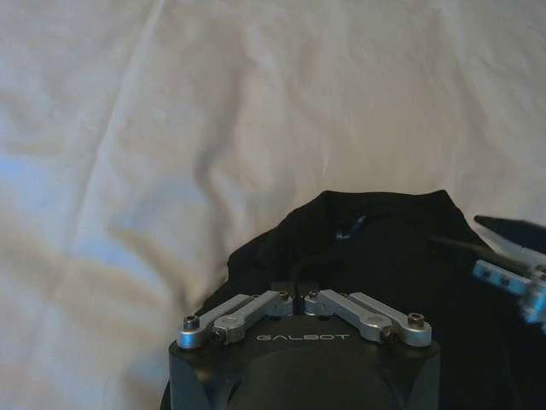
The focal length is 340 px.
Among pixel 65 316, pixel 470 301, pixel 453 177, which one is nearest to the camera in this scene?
pixel 65 316

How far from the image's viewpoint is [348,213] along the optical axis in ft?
0.851

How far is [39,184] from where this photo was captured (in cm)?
22.6

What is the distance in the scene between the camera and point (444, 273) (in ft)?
0.783

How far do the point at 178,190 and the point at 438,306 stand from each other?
0.201 m

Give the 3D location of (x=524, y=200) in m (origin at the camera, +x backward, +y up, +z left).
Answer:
(-0.339, 0.008, -0.256)

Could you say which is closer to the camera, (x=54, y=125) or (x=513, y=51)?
(x=54, y=125)

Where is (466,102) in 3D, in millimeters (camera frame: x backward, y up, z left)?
(-397, 125, -230)

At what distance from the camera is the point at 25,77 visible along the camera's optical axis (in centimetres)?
26.8

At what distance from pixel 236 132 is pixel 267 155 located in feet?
0.110

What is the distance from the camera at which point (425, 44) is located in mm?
443

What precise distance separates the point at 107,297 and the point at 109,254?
0.092 ft

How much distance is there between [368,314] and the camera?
0.138 meters

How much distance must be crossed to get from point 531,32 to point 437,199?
1.447 ft

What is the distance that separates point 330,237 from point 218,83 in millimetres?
178

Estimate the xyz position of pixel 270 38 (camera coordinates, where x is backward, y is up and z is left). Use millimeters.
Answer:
(-375, 190, 3)

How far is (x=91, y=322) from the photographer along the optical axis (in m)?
0.188

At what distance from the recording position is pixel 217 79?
0.314m

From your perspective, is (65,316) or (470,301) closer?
(65,316)

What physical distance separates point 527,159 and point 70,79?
463 mm

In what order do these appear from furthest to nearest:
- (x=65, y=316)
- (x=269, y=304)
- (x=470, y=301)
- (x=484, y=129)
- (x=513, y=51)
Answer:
1. (x=513, y=51)
2. (x=484, y=129)
3. (x=470, y=301)
4. (x=65, y=316)
5. (x=269, y=304)

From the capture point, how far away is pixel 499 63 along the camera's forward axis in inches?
17.89

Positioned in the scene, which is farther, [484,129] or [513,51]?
[513,51]
